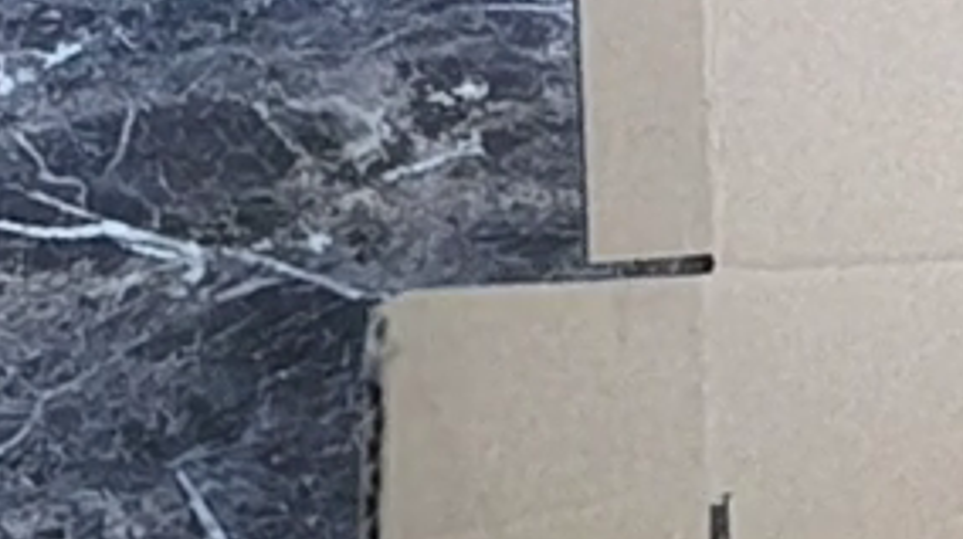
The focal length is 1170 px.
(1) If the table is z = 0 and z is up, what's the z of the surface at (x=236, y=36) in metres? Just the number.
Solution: 0.000
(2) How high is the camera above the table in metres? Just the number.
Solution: 0.249
